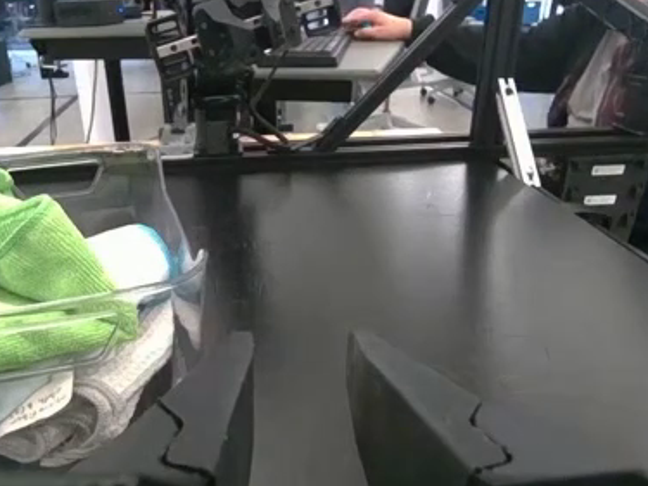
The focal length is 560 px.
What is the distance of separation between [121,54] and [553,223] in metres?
0.96

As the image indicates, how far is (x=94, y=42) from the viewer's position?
1.15 meters

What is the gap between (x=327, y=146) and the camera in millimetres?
765

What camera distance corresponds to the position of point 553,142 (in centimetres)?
81.0

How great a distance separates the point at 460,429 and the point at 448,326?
34.2 centimetres

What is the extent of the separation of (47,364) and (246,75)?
53.6 cm

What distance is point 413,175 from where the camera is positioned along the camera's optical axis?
0.71 meters

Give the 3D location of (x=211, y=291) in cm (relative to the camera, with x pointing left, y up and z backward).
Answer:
(9.0, -3.9, -43.8)

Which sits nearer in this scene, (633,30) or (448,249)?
(448,249)

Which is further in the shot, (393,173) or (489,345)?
(393,173)

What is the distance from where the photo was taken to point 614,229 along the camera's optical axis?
34.34 inches

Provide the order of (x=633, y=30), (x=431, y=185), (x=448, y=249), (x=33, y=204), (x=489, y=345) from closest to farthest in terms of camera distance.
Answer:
(x=33, y=204) < (x=489, y=345) < (x=448, y=249) < (x=431, y=185) < (x=633, y=30)

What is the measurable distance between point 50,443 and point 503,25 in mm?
677

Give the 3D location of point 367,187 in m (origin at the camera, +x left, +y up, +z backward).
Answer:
(-0.047, 0.064, -0.665)

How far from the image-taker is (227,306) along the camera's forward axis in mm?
416

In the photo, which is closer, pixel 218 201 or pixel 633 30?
pixel 218 201

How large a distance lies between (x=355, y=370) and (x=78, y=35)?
1270 mm

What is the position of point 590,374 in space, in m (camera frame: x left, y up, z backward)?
(-0.159, -0.080, -0.358)

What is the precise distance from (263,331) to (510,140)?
1.538 ft

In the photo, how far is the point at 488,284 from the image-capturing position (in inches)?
18.18

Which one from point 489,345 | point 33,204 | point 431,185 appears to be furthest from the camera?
point 431,185

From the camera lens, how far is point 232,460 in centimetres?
7.1

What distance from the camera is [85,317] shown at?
25.7 cm
